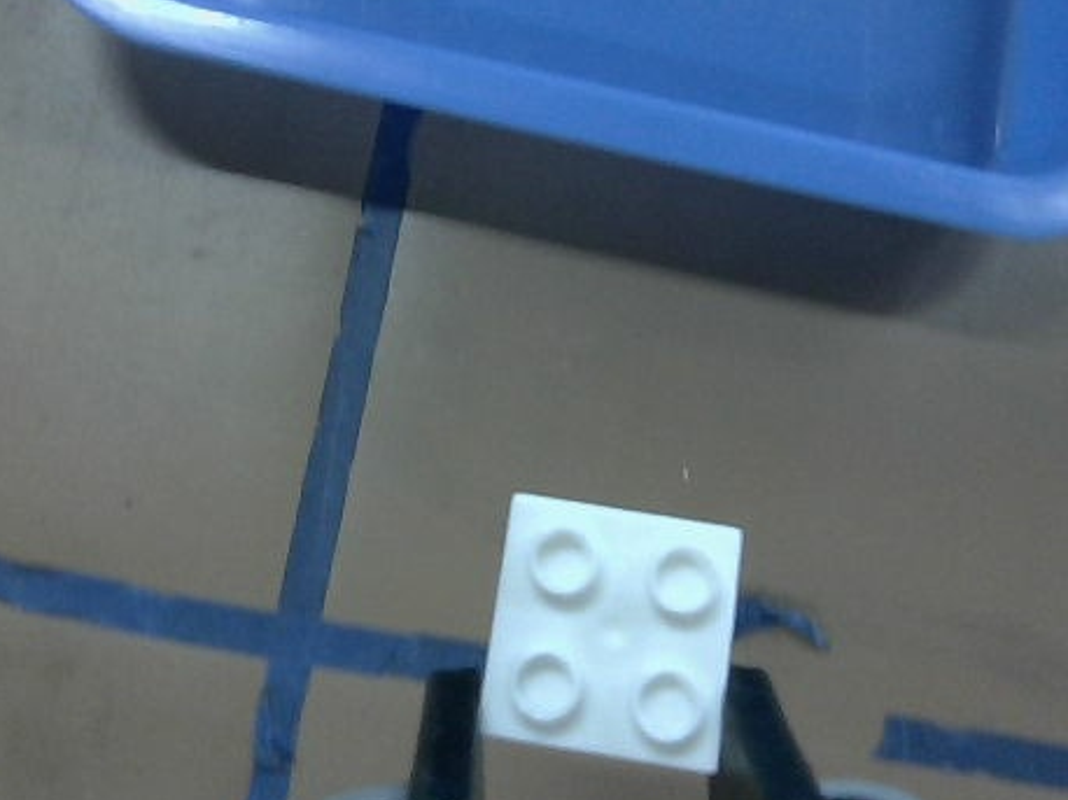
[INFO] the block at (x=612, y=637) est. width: 31 millimeters.
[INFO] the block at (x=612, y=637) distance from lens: 143 millimeters.
